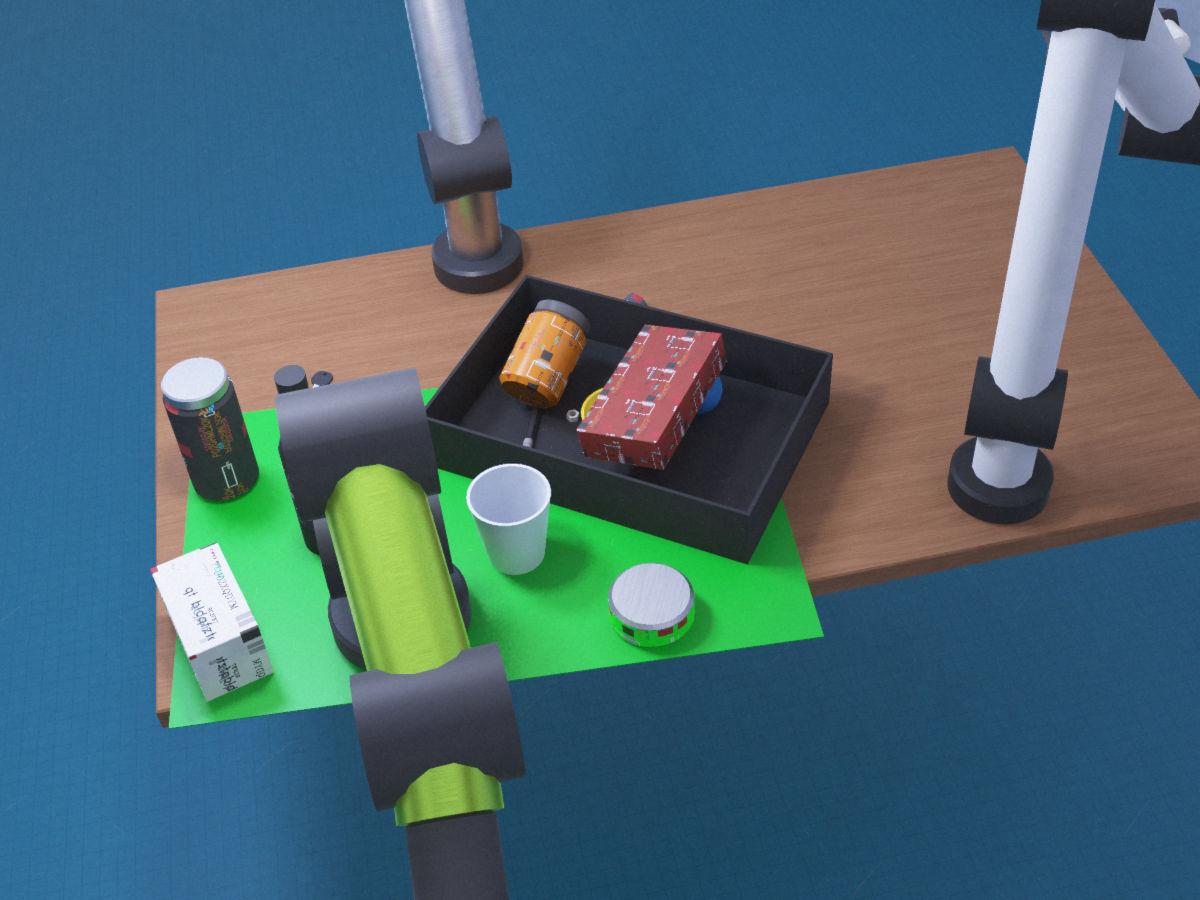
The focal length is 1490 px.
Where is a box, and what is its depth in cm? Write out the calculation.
Position in the image: (212, 621)
Opposite edges: (184, 555), (241, 685)
Apparent size = √((241 − 184)² + (685 − 555)²) = 142 px
True size ≈ 14.3 cm
Depth = focal length × true size ÷ apparent size = 1490 × 14.3 ÷ 142 = 150.0 cm
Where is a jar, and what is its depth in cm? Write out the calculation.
Position in the image: (545, 354)
Opposite edges: (523, 401), (568, 305)
Apparent size = √((568 − 523)² + (401 − 305)²) = 106 px
True size ≈ 11.8 cm
Depth = focal length × true size ÷ apparent size = 1490 × 11.8 ÷ 106 = 165.9 cm
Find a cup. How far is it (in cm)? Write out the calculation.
Position in the image: (511, 504)
Opposite edges: (509, 464), (509, 573)
Apparent size = 573 − 464 = 109 px
True size ≈ 11.2 cm
Depth = focal length × true size ÷ apparent size = 1490 × 11.2 ÷ 109 = 153.1 cm
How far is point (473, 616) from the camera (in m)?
1.497
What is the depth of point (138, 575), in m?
2.400
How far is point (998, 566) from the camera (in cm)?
232.5
